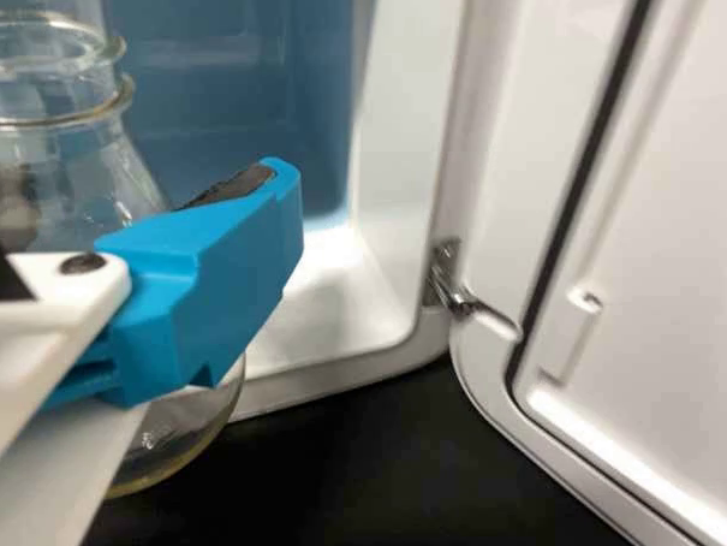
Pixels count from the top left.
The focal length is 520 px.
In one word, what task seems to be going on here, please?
Loading
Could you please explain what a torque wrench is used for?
A torque wrench is used to tighten bolts or nuts to a specific torque.
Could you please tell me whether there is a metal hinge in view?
Yes, there is.
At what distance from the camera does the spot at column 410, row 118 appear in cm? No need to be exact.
It's 18 cm away.
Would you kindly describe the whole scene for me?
A blue and white gripper is at a clear glass flask on the left, in front of a white cabinet-like appliance with a bluish interior. The appliance's white door stands open on the right, joined by a metal hinge. Everything sits above a dark surface.
